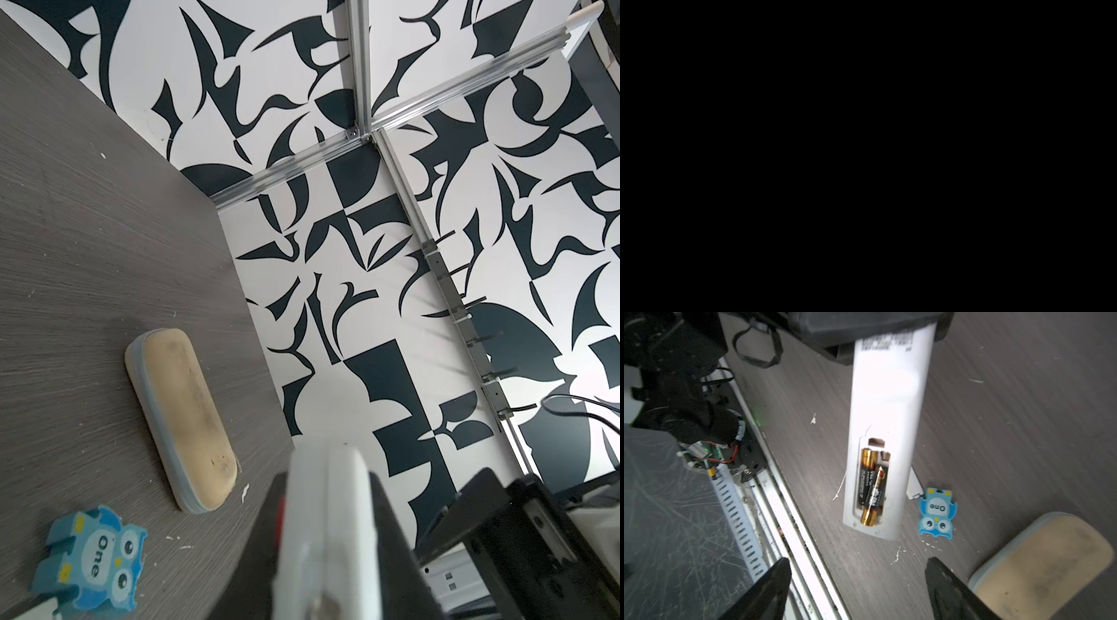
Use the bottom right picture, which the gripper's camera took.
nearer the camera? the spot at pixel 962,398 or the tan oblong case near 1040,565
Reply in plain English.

The nearer to the camera, of the spot at pixel 962,398 and the tan oblong case near 1040,565, is the tan oblong case near 1040,565.

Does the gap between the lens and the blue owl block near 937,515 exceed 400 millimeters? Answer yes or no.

No

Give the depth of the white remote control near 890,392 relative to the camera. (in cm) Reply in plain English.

The white remote control near 890,392 has a depth from the camera of 10.8 centimeters.

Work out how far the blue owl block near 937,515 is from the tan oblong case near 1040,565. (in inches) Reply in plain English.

In the real scene, the blue owl block near 937,515 and the tan oblong case near 1040,565 are separated by 5.1 inches, point to point.

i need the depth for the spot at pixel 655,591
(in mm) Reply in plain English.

Measured from the camera, the spot at pixel 655,591 is 333 millimeters away.

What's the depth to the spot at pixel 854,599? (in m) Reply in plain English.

Seen from the camera, the spot at pixel 854,599 lies at a depth of 0.285 meters.

